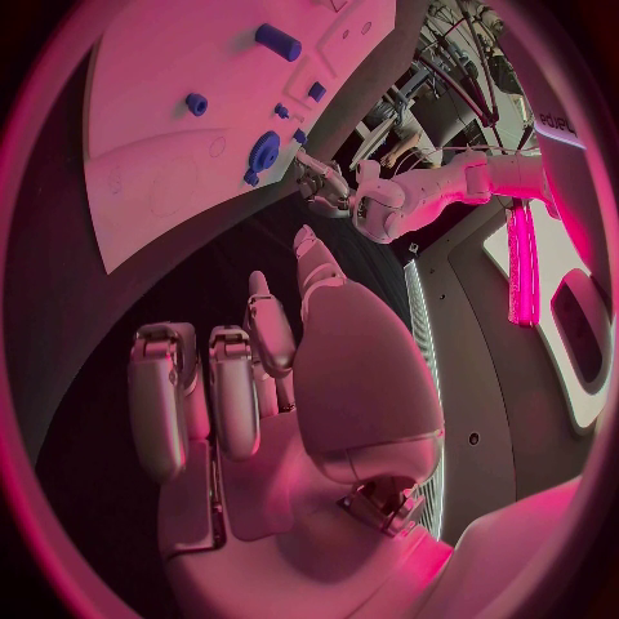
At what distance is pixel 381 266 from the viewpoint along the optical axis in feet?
6.650

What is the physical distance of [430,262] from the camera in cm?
212.3

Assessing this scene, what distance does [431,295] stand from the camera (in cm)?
182.1

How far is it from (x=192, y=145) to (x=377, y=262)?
214.6 cm

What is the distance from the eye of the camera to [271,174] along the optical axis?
1.079ft

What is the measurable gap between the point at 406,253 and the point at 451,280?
934 millimetres

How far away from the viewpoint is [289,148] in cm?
30.2

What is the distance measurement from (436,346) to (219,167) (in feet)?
6.409

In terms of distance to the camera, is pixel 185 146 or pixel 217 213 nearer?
pixel 185 146

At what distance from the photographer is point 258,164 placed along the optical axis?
235 mm

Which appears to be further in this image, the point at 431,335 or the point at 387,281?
the point at 387,281

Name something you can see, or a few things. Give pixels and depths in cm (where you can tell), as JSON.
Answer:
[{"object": "small blue block", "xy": [316, 90]}, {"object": "small blue peg", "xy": [196, 102]}, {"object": "blue cylinder", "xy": [277, 43]}, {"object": "white task board", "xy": [155, 143]}, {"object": "black table", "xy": [78, 324]}, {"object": "blue gear", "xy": [265, 151], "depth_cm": 22.1}]

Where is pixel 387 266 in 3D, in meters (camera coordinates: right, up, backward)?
(1.102, 0.461, -2.141)

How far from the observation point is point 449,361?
4.053 ft

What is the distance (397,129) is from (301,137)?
180.8 centimetres

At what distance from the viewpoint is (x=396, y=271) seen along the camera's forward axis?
230.3cm

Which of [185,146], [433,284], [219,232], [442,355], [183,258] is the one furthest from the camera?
[433,284]

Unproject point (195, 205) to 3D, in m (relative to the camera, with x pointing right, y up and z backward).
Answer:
(-0.149, 0.113, -0.194)
